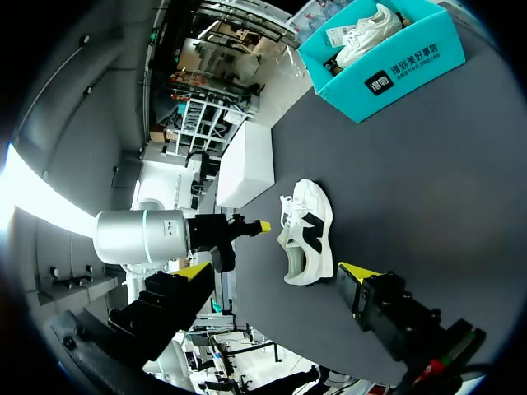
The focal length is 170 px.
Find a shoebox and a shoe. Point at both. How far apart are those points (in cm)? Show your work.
Shoebox: at (365, 95), depth ≈ 29.1 cm
Shoe: at (306, 220), depth ≈ 42.6 cm
Gap in the image plane ≈ 30.6 cm
Depth gap = 42.6 - 29.1 = 13.5 cm
Total distance = √(gap in the image plane² + depth gap²) = √(30.6² + 13.5²) = 33.4 cm
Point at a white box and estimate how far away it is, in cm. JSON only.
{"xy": [245, 168], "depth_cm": 64.8}
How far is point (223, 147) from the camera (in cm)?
434.0
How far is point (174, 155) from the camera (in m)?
4.331
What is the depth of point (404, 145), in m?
0.280
